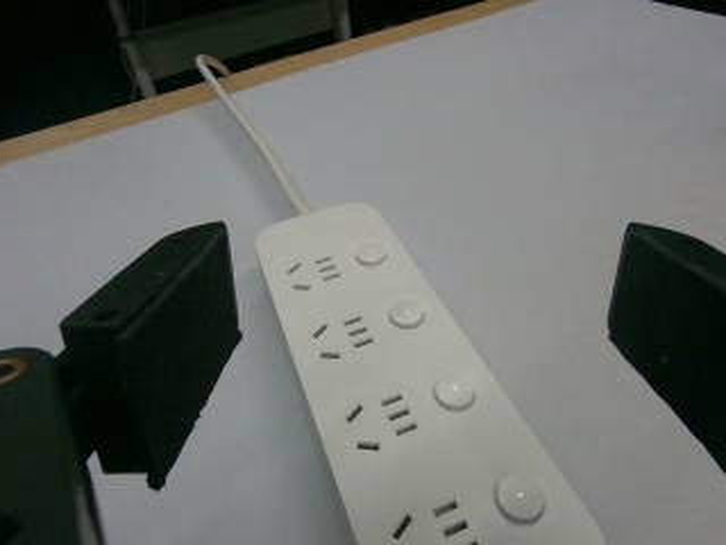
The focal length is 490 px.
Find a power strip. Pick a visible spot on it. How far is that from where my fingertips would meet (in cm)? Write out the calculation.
Where the fingertips would meet: pixel (412, 251), depth ≈ 10.8 cm
Power strip: pixel (448, 478), depth ≈ 15.7 cm
Ahead = object depth − fingertip depth = 15.7 − 10.8 = 4.9 cm
Right of the fingertips ≈ 1.4 cm
Down from the fingertips ≈ 7.0 cm
Distance = √(ahead² + right² + down²) = √(4.9² + 1.4² + 7.0²) = 8.7 cm
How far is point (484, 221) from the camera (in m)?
0.302
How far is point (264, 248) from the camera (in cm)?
24.7
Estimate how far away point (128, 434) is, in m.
0.071
